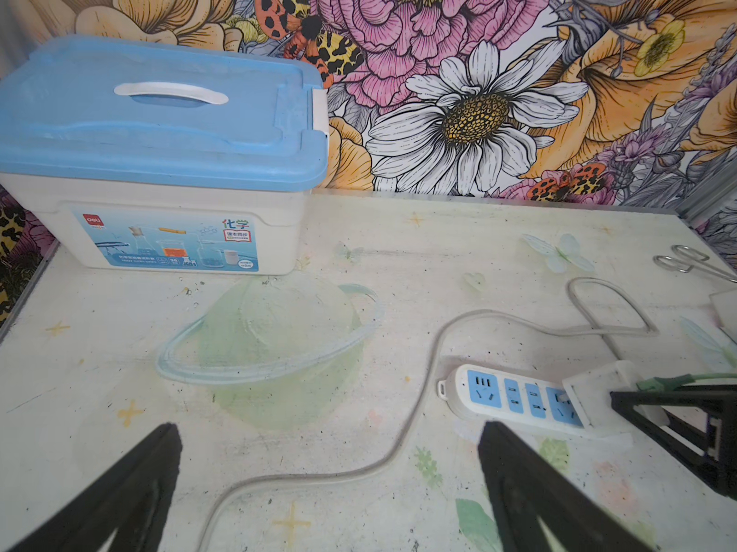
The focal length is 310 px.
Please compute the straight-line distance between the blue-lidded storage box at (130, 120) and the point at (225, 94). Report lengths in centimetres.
10cm

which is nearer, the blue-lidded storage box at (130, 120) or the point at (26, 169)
The point at (26, 169)

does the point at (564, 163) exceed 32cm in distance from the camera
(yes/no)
Yes

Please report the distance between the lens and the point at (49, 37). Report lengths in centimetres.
35cm

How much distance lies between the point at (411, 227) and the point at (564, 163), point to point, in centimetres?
34cm

